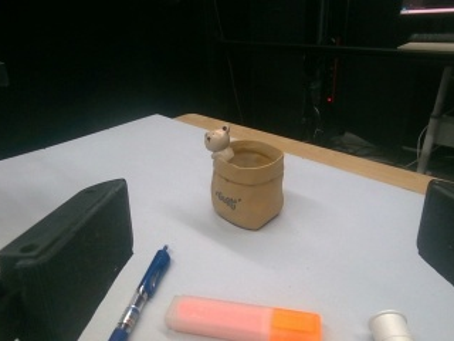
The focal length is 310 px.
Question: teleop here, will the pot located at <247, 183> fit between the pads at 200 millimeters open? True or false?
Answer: True

